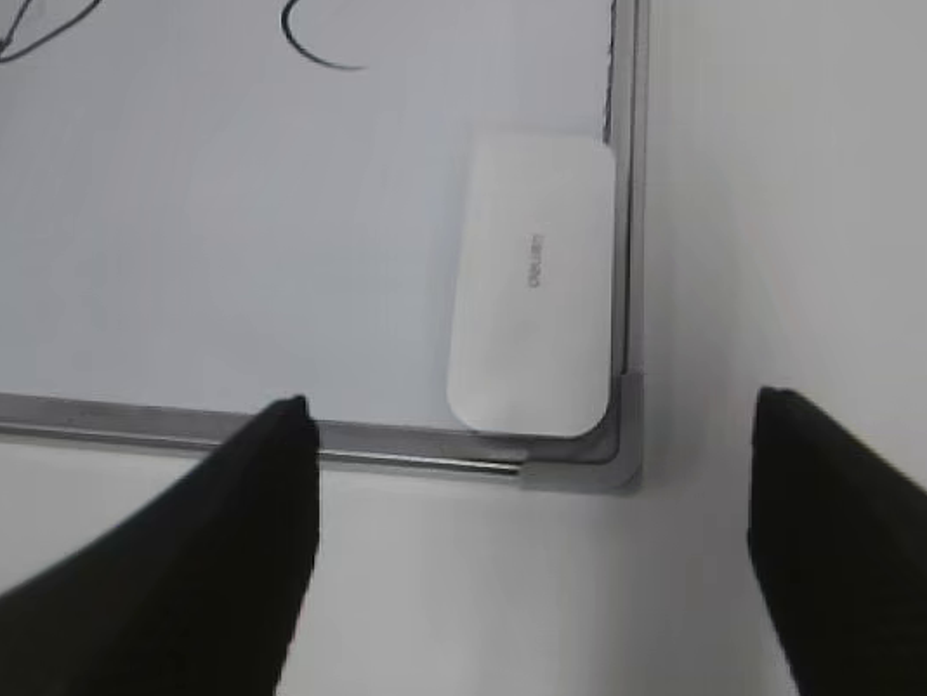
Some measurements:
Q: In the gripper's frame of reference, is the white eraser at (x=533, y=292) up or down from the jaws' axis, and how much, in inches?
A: 2.7 inches down
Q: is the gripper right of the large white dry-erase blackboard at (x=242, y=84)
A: yep
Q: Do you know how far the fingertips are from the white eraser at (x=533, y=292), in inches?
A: 8.1 inches
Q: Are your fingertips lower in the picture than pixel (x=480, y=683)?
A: nope
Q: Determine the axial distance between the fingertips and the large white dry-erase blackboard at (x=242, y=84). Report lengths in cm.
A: 31.0 centimetres
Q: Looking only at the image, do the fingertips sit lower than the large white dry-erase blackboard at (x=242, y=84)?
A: yep
